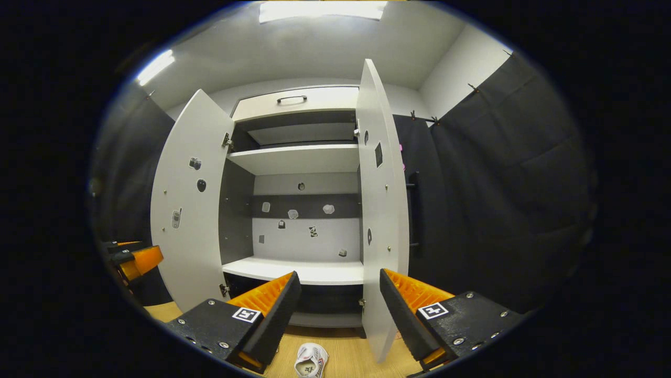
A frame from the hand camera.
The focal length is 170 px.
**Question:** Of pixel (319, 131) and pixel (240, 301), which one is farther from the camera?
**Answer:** Pixel (319, 131)

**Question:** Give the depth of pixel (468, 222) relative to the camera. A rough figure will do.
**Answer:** ~709 millimetres

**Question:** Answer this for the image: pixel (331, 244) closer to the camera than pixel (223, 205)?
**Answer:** No

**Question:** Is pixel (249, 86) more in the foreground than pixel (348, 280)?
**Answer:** No

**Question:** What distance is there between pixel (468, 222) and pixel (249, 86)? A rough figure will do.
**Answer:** ~2772 millimetres

